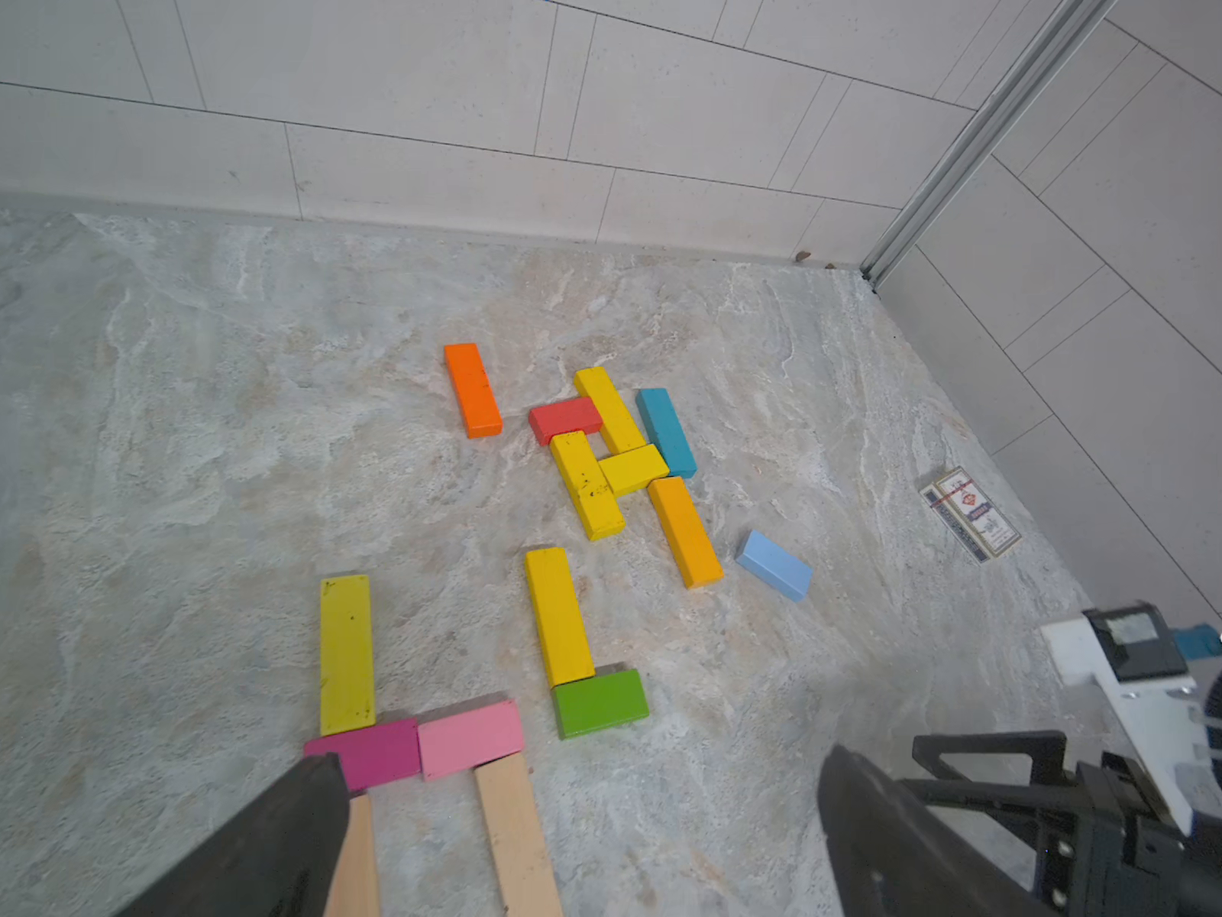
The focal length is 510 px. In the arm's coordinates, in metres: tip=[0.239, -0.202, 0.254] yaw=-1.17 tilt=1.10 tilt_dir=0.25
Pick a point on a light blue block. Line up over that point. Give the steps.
Light blue block: pixel (772, 563)
Going straight down, the gripper lands at: (468, 830)
Offset right in the image ≈ 0.224 m
Offset up in the image ≈ 0.175 m
Image right, in the arm's axes = (cos(yaw), sin(yaw)) = (cos(-1.17), sin(-1.17)) = (0.390, -0.921)
Image up, in the arm's axes = (-sin(yaw), cos(yaw)) = (0.921, 0.390)
Move = offset right × image right + offset up × image up = 0.224 × (0.390, -0.921) + 0.175 × (0.921, 0.390) = (0.249, -0.138) m
New position = tip + move = (0.239, -0.202) + (0.249, -0.138) = (0.488, -0.340) m
Distance to move = √(0.249² + (-0.138)²) = 0.285 m
Lined up to begin with (within 0.02 m)? 0.285 ≥ 0.02, so no
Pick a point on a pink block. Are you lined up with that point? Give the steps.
Pink block: pixel (470, 735)
Going straight down, the gripper lands at: (468, 830)
Offset right in the image ≈ -0.005 m
Offset up in the image ≈ 0.044 m
Image right, in the arm's axes = (cos(yaw), sin(yaw)) = (cos(-1.17), sin(-1.17)) = (0.390, -0.921)
Image up, in the arm's axes = (-sin(yaw), cos(yaw)) = (0.921, 0.390)
Move = offset right × image right + offset up × image up = -0.005 × (0.390, -0.921) + 0.044 × (0.921, 0.390) = (0.039, 0.022) m
New position = tip + move = (0.239, -0.202) + (0.039, 0.022) = (0.278, -0.180) m
Distance to move = √(0.039² + 0.022²) = 0.045 m
Lined up (within 0.02 m)? 0.045 ≥ 0.02, so no
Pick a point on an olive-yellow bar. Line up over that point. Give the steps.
Olive-yellow bar: pixel (348, 651)
Going straight down, the gripper lands at: (468, 830)
Offset right in the image ≈ -0.084 m
Offset up in the image ≈ 0.084 m
Image right, in the arm's axes = (cos(yaw), sin(yaw)) = (cos(-1.17), sin(-1.17)) = (0.390, -0.921)
Image up, in the arm's axes = (-sin(yaw), cos(yaw)) = (0.921, 0.390)
Move = offset right × image right + offset up × image up = -0.084 × (0.390, -0.921) + 0.084 × (0.921, 0.390) = (0.045, 0.110) m
New position = tip + move = (0.239, -0.202) + (0.045, 0.110) = (0.284, -0.092) m
Distance to move = √(0.045² + 0.110²) = 0.119 m
Lined up to begin with (within 0.02 m)? 0.119 ≥ 0.02, so no
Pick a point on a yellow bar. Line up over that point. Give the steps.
Yellow bar: pixel (558, 617)
Going straight down, the gripper lands at: (468, 830)
Offset right in the image ≈ 0.045 m
Offset up in the image ≈ 0.117 m
Image right, in the arm's axes = (cos(yaw), sin(yaw)) = (cos(-1.17), sin(-1.17)) = (0.390, -0.921)
Image up, in the arm's axes = (-sin(yaw), cos(yaw)) = (0.921, 0.390)
Move = offset right × image right + offset up × image up = 0.045 × (0.390, -0.921) + 0.117 × (0.921, 0.390) = (0.125, 0.004) m
New position = tip + move = (0.239, -0.202) + (0.125, 0.004) = (0.364, -0.198) m
Distance to move = √(0.125² + 0.004²) = 0.125 m
Lined up to begin with (within 0.02 m)? 0.125 ≥ 0.02, so no
